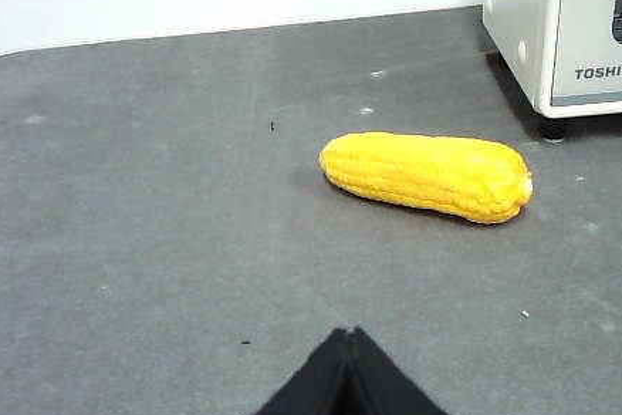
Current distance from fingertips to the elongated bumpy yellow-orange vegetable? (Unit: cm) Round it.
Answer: 25
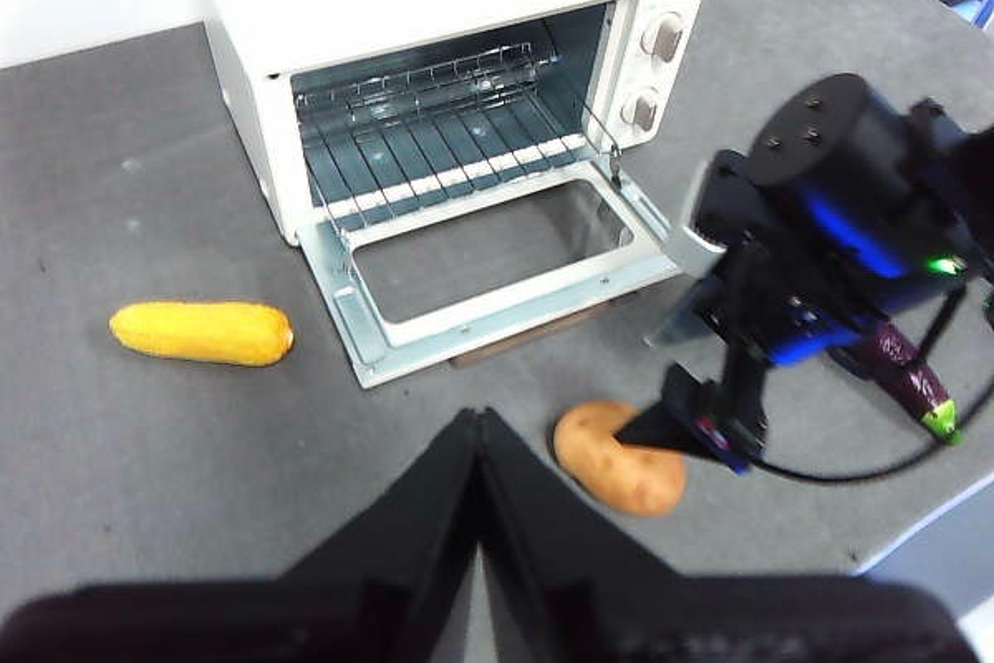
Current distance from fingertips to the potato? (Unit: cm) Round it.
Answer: 41
